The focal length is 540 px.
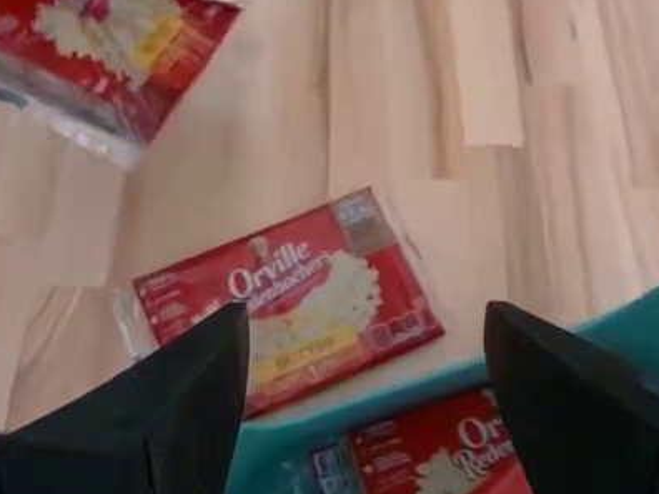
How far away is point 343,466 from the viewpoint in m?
0.283

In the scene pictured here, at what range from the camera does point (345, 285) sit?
1.064 ft

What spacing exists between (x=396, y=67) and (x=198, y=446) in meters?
0.363

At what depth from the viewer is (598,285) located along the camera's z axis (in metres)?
0.334

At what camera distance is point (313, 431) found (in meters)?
0.265

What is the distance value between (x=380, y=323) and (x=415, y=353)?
0.027 m

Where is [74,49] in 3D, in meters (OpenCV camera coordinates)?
(-0.119, -0.093, 0.245)

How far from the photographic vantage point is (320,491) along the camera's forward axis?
0.283 meters

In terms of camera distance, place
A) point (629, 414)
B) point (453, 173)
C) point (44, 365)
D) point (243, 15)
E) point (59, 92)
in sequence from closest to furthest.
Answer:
1. point (629, 414)
2. point (59, 92)
3. point (44, 365)
4. point (453, 173)
5. point (243, 15)

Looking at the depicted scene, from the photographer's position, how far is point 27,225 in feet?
1.127

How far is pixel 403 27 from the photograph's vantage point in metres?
0.405

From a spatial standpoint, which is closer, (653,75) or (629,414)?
(629,414)

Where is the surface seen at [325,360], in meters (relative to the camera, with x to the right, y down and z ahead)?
(-0.002, 0.064, 0.309)

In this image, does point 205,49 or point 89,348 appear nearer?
point 205,49

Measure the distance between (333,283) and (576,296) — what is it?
0.150 m

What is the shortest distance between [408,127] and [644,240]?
0.557 ft

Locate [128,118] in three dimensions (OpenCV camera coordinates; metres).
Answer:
(-0.095, -0.061, 0.250)

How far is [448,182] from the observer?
359mm

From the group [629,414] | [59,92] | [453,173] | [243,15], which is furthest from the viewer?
[243,15]

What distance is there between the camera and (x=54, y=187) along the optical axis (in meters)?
0.354

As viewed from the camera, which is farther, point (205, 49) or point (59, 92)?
point (205, 49)

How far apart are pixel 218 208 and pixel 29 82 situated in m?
0.140

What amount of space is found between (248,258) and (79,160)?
5.59 inches
